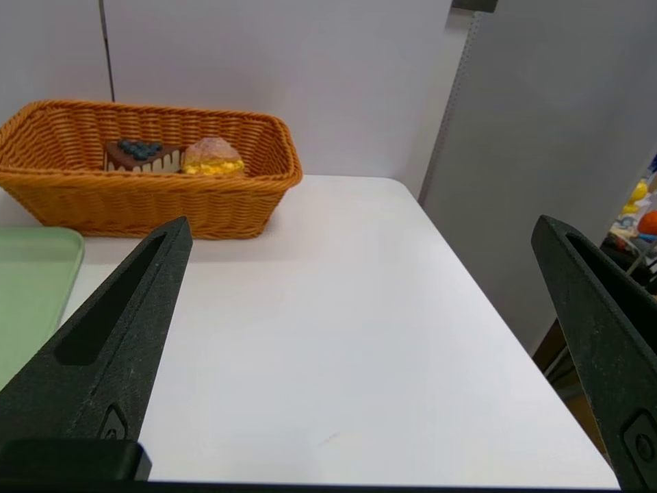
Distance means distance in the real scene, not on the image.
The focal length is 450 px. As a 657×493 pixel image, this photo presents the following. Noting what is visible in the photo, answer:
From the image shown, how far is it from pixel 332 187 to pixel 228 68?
0.205 metres

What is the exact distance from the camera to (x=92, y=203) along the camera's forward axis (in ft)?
1.347

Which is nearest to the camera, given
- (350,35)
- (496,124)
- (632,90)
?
(350,35)

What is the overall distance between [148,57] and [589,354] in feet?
1.853

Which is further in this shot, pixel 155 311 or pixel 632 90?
pixel 632 90

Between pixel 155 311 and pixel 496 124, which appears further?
pixel 496 124

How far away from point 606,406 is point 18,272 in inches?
17.77

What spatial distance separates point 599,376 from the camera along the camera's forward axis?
0.285 ft

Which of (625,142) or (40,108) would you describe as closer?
(40,108)

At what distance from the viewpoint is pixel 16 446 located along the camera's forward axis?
56mm

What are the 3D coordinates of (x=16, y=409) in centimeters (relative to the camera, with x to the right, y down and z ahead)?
(-4.5, 2.3, 6.3)

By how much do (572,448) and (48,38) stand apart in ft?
2.131

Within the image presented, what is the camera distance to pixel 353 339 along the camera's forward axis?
0.393m

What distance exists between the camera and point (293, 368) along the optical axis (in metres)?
0.357

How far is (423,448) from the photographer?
316mm

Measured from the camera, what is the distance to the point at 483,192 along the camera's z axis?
2.853ft

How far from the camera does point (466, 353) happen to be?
0.402 meters

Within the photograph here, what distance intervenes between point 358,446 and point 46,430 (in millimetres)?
281

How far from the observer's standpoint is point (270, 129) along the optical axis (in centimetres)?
55.9

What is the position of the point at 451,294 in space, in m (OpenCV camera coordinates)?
(0.129, 0.051, 0.469)

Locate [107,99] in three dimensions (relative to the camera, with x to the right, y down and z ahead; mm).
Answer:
(-272, -181, 540)

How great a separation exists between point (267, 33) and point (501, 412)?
18.89 inches

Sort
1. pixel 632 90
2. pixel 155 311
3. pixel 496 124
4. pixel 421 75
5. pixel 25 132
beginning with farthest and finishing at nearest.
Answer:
pixel 496 124 > pixel 632 90 > pixel 421 75 > pixel 25 132 > pixel 155 311
